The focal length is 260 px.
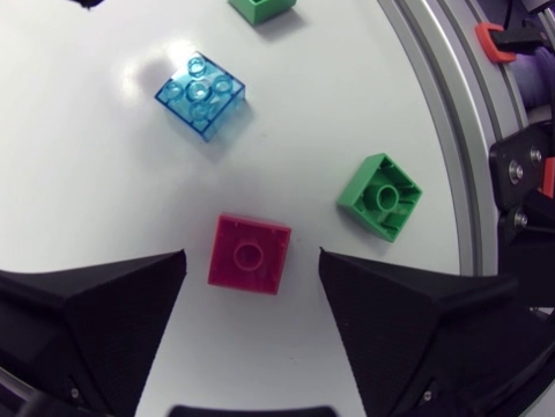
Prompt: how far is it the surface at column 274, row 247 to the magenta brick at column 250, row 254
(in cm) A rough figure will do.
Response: It's about 1 cm.

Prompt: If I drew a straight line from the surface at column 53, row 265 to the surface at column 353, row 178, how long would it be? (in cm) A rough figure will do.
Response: I'd say 19 cm.

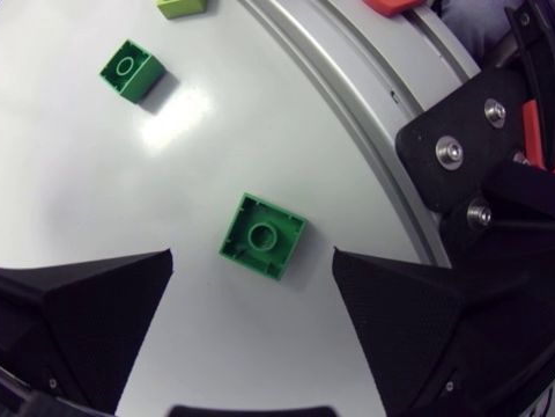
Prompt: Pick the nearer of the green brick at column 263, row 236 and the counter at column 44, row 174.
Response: the green brick

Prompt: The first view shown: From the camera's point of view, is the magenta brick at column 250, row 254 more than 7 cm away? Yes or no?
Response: yes

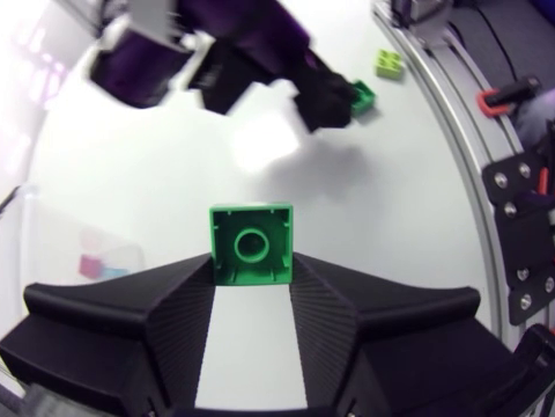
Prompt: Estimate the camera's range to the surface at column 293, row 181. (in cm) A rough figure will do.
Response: Depth: 28 cm.

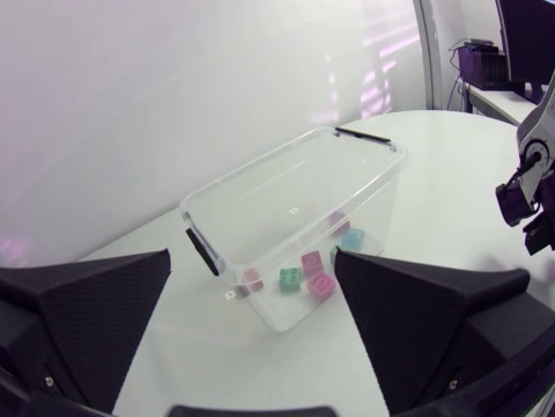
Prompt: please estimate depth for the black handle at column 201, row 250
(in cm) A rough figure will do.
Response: Roughly 29 cm.

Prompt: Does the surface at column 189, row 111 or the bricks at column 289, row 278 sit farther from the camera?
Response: I think the surface at column 189, row 111.

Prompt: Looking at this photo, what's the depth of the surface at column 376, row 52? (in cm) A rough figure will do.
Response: The camera is 89 cm from the surface at column 376, row 52.

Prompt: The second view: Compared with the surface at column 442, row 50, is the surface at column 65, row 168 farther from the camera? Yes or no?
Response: yes

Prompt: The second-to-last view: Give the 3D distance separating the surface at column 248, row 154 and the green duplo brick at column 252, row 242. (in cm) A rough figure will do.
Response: 21 cm or so.

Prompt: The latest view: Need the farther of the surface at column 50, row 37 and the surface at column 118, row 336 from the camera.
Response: Probably the surface at column 50, row 37.

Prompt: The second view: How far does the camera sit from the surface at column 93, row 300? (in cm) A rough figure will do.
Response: The camera is 6 cm from the surface at column 93, row 300.

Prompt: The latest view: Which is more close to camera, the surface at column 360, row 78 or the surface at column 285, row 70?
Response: The nearer one is the surface at column 285, row 70.

